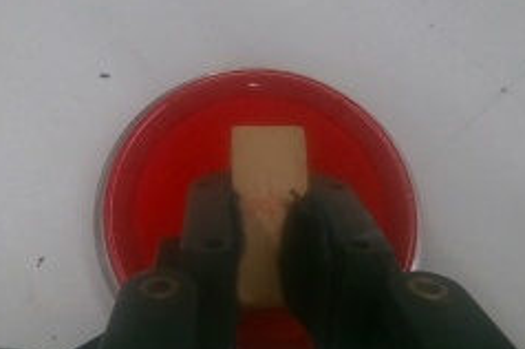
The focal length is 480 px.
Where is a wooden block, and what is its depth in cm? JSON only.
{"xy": [268, 149], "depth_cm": 9.8}
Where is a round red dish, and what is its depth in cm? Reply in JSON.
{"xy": [173, 146], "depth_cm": 12.2}
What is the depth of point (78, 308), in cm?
12.1
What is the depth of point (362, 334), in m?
0.077
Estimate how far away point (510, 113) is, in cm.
14.2
